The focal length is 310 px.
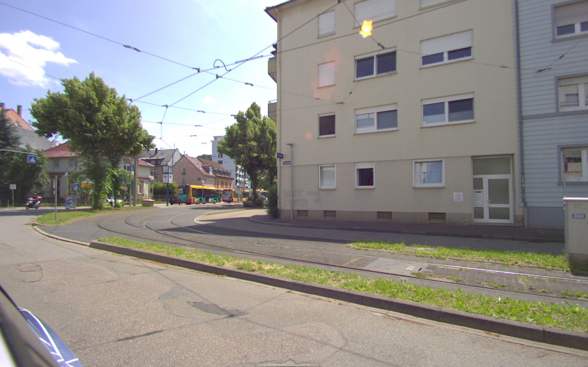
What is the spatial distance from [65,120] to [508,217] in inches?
1203

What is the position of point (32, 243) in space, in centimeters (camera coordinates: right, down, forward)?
(-826, 192, 981)

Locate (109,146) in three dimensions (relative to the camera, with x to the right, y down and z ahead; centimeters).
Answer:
(-1578, -303, 2678)

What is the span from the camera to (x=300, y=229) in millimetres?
15998

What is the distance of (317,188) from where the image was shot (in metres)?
18.2

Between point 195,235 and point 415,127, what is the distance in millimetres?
11822

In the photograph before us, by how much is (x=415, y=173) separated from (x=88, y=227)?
1696cm

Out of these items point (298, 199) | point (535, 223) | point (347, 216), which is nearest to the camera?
point (535, 223)

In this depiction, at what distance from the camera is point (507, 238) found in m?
11.6

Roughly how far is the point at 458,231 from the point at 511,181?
154 inches

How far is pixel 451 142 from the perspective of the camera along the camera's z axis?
14.9m

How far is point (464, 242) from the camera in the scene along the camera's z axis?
10.9 m

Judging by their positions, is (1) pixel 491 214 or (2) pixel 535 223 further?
(1) pixel 491 214

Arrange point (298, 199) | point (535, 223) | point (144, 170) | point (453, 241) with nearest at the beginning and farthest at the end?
point (453, 241)
point (535, 223)
point (298, 199)
point (144, 170)

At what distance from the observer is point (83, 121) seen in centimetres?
2446

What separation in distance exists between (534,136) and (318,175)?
10368 millimetres

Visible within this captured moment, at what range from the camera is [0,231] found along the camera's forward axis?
13.1 meters

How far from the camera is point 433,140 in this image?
15.3 m

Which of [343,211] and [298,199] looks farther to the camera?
[298,199]

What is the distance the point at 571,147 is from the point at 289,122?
13.7 metres

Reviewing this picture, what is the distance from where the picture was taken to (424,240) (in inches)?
449

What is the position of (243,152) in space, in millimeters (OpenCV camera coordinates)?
(-5802, -3653, 38271)

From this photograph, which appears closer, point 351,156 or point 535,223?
point 535,223
